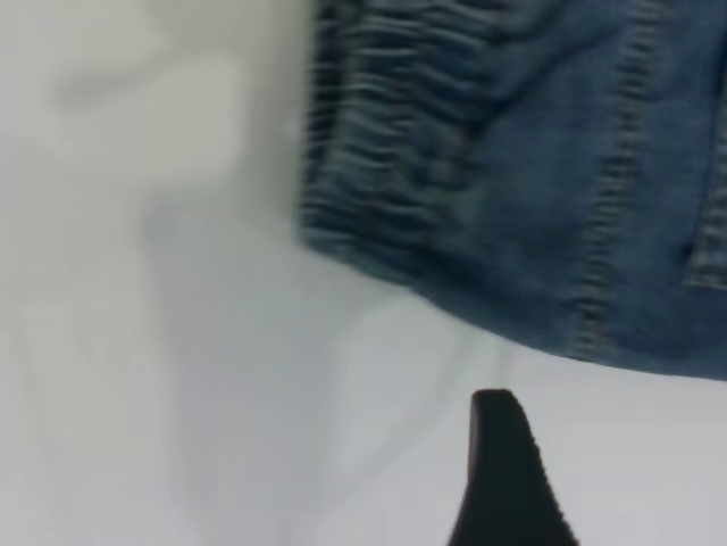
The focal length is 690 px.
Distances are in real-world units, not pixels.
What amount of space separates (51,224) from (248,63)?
0.086m

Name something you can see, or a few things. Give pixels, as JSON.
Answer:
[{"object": "waistband", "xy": [386, 124]}]

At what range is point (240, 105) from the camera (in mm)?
241

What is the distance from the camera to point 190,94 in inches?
9.40

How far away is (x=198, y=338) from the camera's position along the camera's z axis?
0.249 meters

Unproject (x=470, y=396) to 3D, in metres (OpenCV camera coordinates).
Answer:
(0.039, 0.045, 0.271)

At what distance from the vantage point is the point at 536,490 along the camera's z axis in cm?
9.3

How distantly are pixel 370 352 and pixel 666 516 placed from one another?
145 mm

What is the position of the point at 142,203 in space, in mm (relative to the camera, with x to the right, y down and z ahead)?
(-78, -27, 240)

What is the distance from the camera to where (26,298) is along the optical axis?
0.237 meters

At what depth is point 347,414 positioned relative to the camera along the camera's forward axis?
0.871ft

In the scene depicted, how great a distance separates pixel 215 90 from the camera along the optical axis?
0.786 feet

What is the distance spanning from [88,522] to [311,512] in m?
0.081

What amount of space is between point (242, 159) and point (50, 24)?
73 millimetres

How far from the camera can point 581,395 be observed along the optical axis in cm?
28.0
